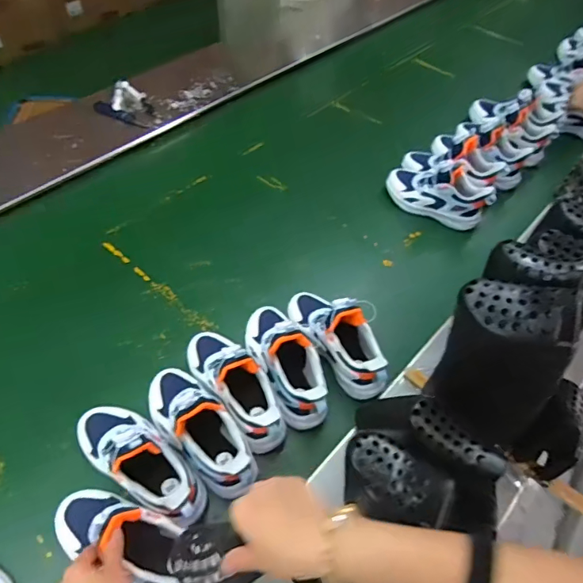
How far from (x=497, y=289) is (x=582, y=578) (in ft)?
0.95

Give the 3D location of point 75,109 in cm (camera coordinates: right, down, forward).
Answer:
(-58.6, -49.3, 122.9)

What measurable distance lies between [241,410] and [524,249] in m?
0.43

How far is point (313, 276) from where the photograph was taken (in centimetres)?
100.4

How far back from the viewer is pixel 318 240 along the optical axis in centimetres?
114.5

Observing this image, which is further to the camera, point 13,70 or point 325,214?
point 13,70

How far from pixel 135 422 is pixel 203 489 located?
0.14m

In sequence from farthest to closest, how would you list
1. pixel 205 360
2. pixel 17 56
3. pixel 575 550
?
1. pixel 17 56
2. pixel 575 550
3. pixel 205 360

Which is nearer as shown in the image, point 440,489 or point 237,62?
point 440,489

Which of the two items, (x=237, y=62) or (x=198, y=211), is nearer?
(x=198, y=211)

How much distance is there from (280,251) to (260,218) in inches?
3.92

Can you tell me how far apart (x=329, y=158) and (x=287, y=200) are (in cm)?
14.8

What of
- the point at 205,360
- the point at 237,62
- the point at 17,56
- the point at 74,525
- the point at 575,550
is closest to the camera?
the point at 74,525

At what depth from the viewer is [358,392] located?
2.424 ft

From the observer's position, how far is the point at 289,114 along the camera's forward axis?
1.12 metres

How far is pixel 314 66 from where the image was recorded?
1.40 meters

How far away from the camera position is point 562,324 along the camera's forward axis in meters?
0.47

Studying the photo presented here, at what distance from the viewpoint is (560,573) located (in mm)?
311

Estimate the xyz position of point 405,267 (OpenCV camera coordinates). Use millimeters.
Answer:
(246, -52, 982)

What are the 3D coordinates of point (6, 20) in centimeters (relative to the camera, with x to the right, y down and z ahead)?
(-138.8, -131.9, 220.8)

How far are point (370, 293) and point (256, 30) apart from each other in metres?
1.27

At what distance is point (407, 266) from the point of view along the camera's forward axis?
3.230 ft

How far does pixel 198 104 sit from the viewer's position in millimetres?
1147
